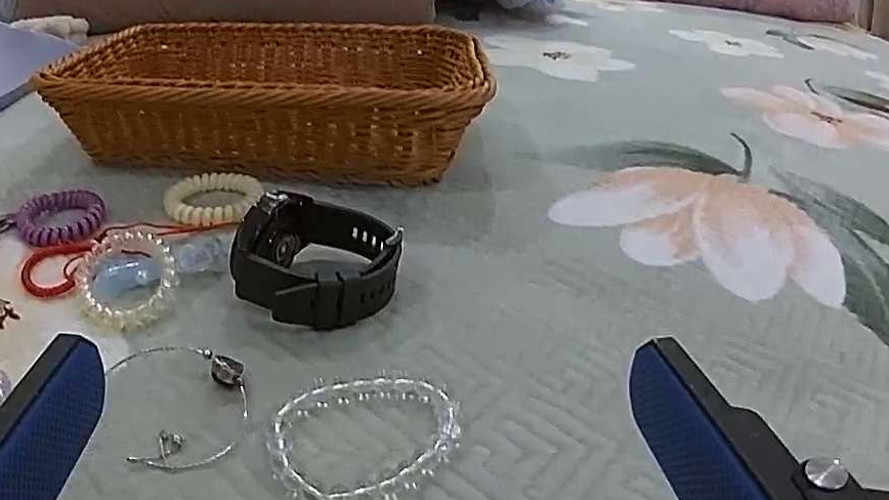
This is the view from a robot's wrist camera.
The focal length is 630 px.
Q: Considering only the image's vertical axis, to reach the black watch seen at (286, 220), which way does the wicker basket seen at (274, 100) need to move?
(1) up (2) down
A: (2) down
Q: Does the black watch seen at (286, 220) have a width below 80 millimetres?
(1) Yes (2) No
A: (1) Yes
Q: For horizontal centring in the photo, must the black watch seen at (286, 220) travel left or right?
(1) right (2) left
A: (1) right
